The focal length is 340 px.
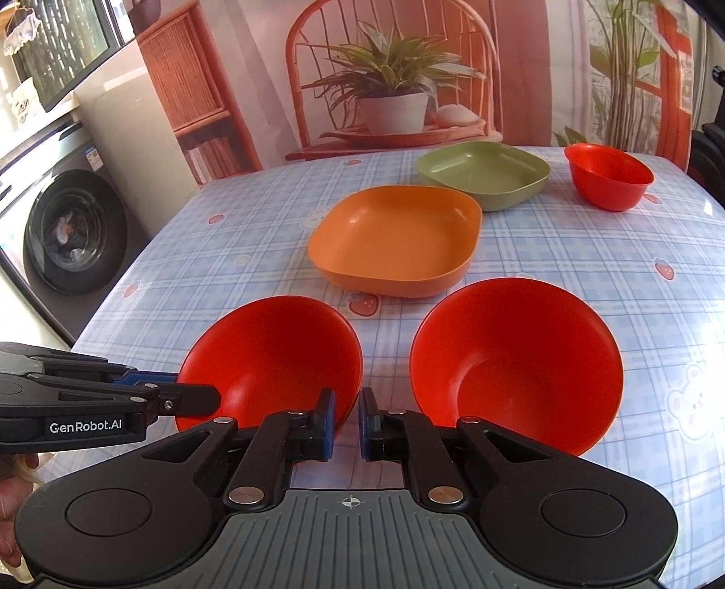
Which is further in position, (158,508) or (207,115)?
(207,115)

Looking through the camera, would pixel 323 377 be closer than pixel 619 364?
No

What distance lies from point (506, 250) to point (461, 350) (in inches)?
5.37

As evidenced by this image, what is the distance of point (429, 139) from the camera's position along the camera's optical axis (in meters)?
0.61

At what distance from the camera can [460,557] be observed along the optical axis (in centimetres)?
4.0

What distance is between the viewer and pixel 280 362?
20.6 centimetres

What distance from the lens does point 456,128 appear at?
1.909ft

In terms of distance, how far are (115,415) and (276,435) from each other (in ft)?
0.27

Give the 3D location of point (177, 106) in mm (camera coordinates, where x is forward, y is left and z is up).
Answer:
(604, 396, 489)

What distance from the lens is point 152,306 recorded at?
34.7 centimetres

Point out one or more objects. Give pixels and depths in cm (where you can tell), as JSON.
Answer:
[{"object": "small red bowl", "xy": [607, 177]}, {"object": "orange plate", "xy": [394, 239], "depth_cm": 31.3}, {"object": "green plate", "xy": [485, 174], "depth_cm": 36.8}, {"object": "washing machine", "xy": [68, 231], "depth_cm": 97.1}]

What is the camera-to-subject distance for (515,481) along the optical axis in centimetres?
5.6

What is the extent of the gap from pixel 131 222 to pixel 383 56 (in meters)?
1.26

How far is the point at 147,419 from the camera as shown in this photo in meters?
0.13

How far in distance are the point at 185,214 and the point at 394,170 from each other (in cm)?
35.2

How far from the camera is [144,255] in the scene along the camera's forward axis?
1.475 feet

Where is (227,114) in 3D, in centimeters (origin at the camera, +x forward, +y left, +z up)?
(61.8, 26.5, 44.5)

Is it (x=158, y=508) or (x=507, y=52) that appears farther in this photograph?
(x=507, y=52)
